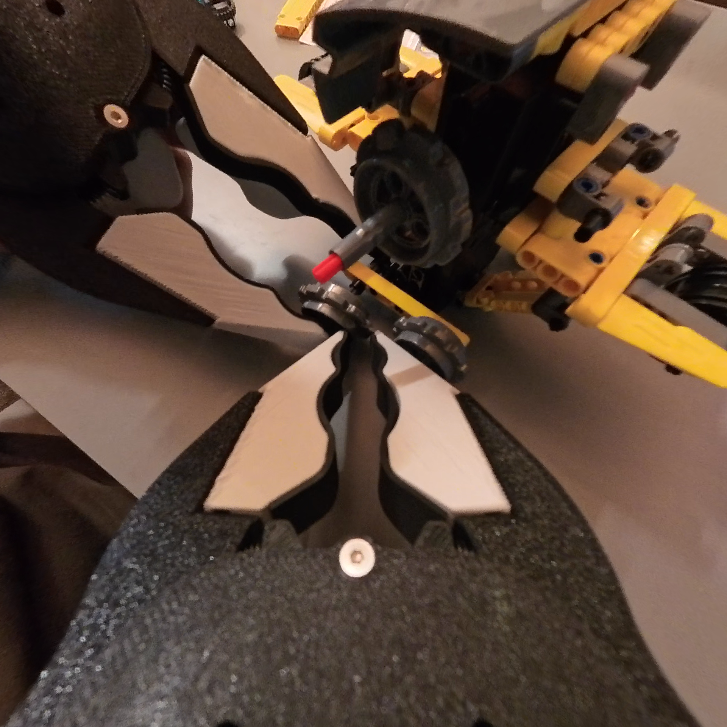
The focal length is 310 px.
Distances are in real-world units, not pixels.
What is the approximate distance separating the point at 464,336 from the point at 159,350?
15.9cm

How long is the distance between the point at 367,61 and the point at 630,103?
0.287 m

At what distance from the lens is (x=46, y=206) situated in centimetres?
8.9

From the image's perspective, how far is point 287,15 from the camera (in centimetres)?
26.4

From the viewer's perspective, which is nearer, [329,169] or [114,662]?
[114,662]

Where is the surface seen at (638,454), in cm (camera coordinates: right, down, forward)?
(13.1, 4.3, 14.5)

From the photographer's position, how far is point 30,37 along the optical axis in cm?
8.0

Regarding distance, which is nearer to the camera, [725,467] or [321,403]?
[321,403]

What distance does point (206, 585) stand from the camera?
48 millimetres

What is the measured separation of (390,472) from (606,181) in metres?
0.096

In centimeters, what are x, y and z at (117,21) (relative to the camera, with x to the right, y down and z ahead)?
(-7.1, -9.9, 8.8)

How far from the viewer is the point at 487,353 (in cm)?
16.4

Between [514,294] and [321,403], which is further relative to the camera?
[514,294]

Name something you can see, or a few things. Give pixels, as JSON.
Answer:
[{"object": "small black tyre", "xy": [222, 8]}]

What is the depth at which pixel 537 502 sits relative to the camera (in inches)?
2.57

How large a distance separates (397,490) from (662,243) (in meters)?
0.110

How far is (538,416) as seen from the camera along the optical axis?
0.152 meters

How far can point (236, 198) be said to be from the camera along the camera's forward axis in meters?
0.203
